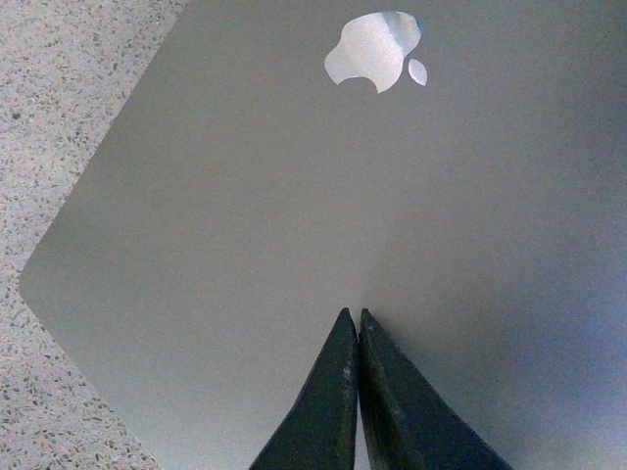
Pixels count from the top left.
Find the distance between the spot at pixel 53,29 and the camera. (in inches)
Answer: roughly 8.0 in
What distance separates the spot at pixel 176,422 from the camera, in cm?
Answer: roughly 12.0 cm
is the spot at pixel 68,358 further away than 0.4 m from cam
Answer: no
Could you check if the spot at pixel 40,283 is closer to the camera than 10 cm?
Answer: no
